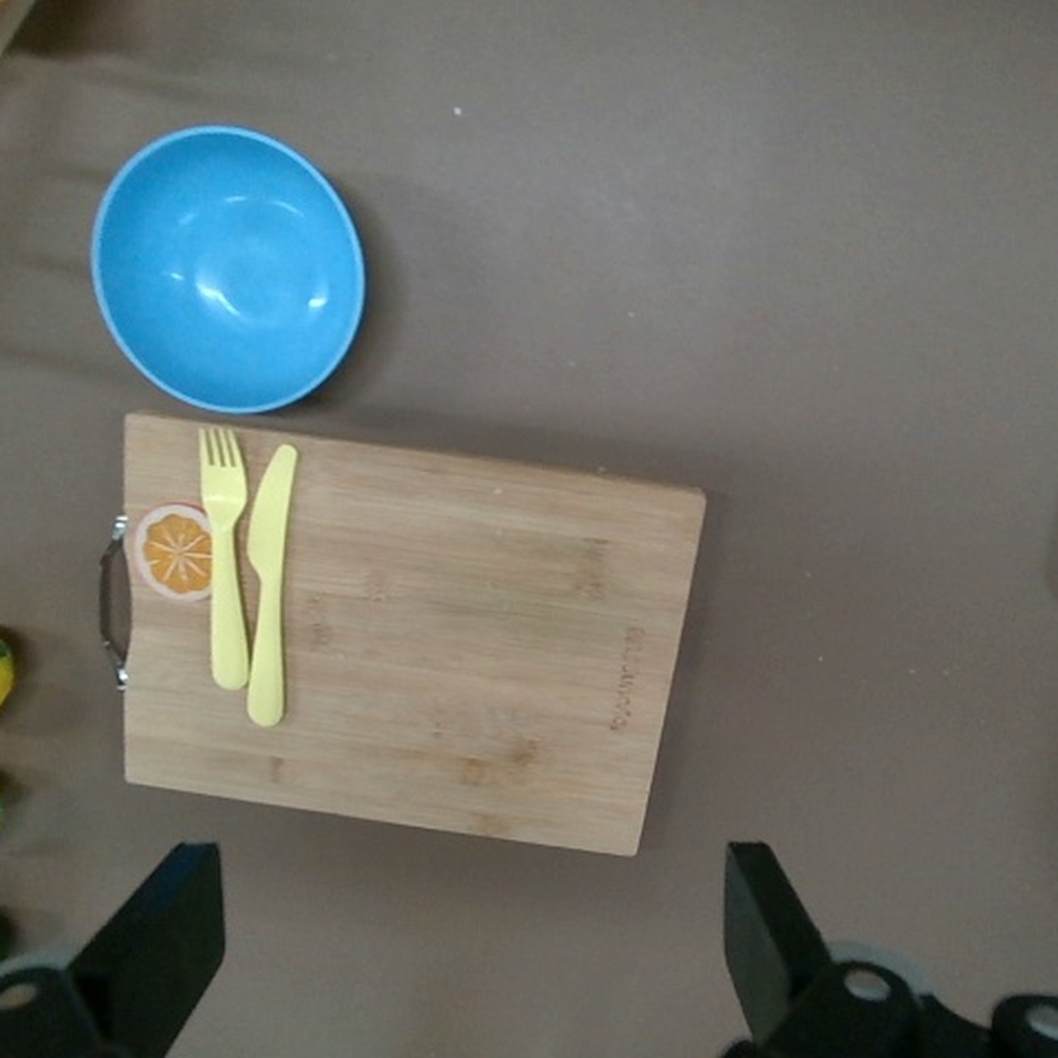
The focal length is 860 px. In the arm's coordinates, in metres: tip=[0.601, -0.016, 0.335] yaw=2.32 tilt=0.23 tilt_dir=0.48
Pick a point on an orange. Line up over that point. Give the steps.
Orange: at (173, 549)
Going straight down, the gripper lands at: (545, 473)
Error right in the picture ≈ -0.214 m
Error up in the picture ≈ -0.041 m
Picture right, in the arm's axes = (cos(yaw), sin(yaw)) = (cos(2.32), sin(2.32)) = (-0.681, 0.732)
Picture up, in the arm's axes = (-sin(yaw), cos(yaw)) = (-0.732, -0.681)
Move = error right × picture right + error up × picture up = -0.214 × (-0.681, 0.732) + (-0.041) × (-0.732, -0.681) = (0.176, -0.129) m
New position = tip + move = (0.601, -0.016) + (0.176, -0.129) = (0.777, -0.145) m
Distance to move = √(0.176² + (-0.129)²) = 0.218 m
Lined up before moving (within 0.02 m)? 0.218 ≥ 0.02, so no
